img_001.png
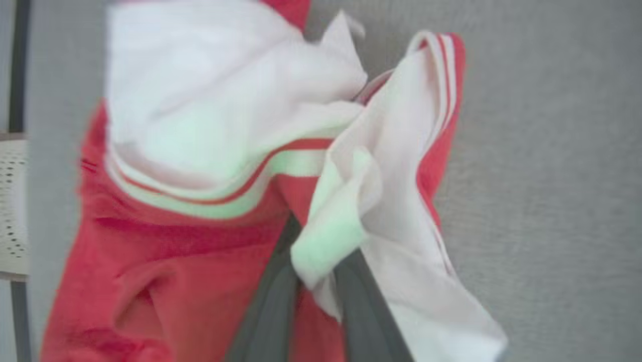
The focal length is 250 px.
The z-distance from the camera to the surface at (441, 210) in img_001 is 4.8 inches.
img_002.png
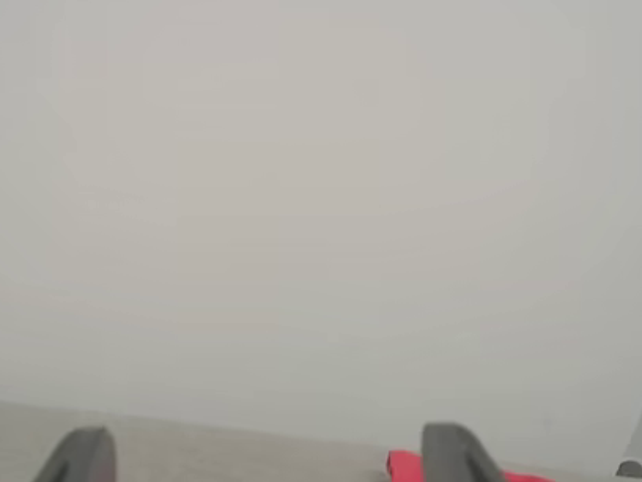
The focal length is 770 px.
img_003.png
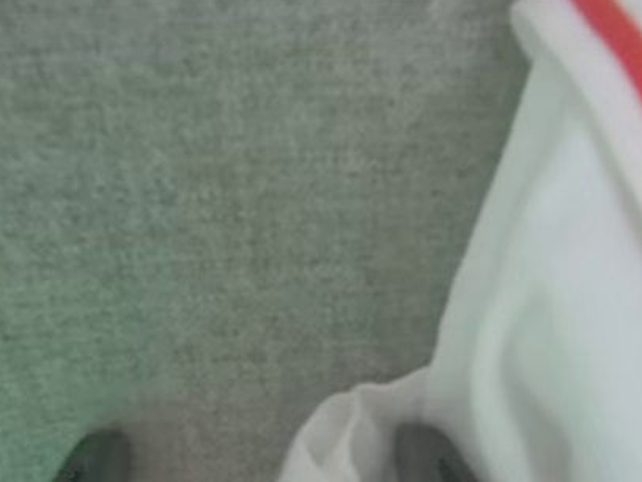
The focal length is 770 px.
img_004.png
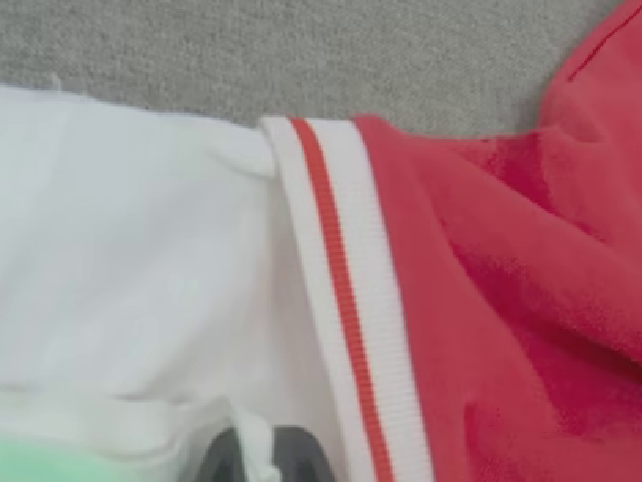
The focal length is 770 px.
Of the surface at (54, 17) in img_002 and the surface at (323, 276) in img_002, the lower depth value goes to the surface at (54, 17) in img_002.
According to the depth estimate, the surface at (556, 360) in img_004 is 5.8 inches from the camera.
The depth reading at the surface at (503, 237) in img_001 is 4.8 inches.
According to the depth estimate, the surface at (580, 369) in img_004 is 5.8 inches from the camera.
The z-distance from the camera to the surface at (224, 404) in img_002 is 25.5 inches.
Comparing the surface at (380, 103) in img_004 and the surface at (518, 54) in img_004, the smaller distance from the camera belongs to the surface at (380, 103) in img_004.
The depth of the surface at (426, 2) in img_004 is 7.7 inches.
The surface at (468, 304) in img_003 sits 3.7 inches from the camera.
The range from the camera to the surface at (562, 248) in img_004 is 5.7 inches.
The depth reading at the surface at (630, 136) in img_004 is 7.2 inches.
